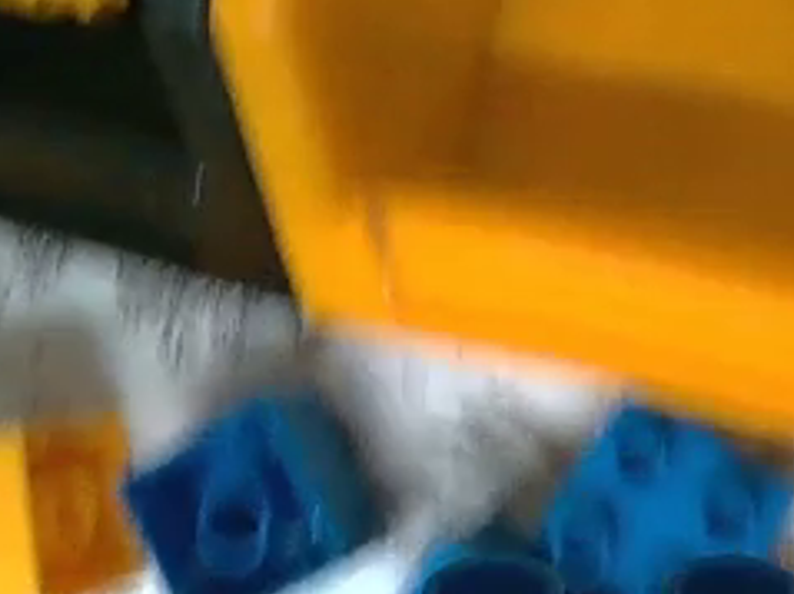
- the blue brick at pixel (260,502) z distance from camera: 8.3 inches
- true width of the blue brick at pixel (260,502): 1.4 inches
